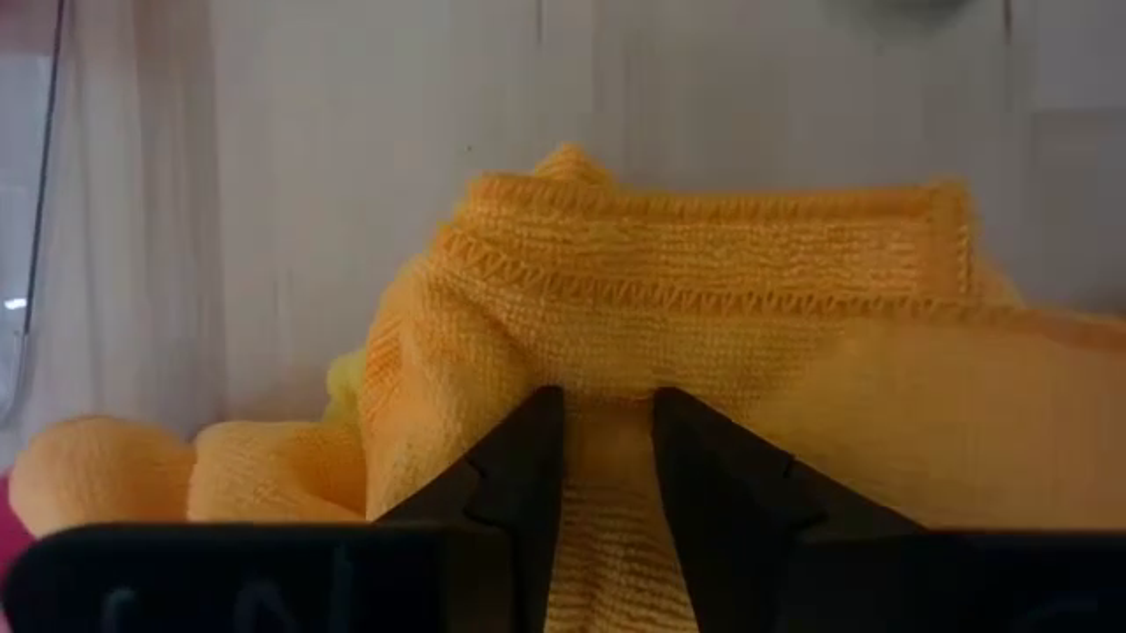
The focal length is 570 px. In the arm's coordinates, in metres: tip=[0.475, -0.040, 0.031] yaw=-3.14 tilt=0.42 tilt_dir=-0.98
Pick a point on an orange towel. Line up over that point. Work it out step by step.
Orange towel: pixel (704, 299)
Spot straight below the gripper: (620, 421)
Error right in the image ≈ 0.016 m
Error up in the image ≈ 0.023 m
Image right, in the arm's axes = (cos(yaw), sin(yaw)) = (cos(-3.14), sin(-3.14)) = (-1.000, -0.002)
Image up, in the arm's axes = (-sin(yaw), cos(yaw)) = (0.002, -1.000)
Move = error right × image right + error up × image up = 0.016 × (-1.000, -0.002) + 0.023 × (0.002, -1.000) = (-0.016, -0.023) m
Target = tip + move = (0.475, -0.040) + (-0.016, -0.023) = (0.459, -0.063) m
Length of the move = √((-0.016)² + (-0.023)²) = 0.028 m
Lined up before the move (within 0.02 m)? 0.028 ≥ 0.02, so no
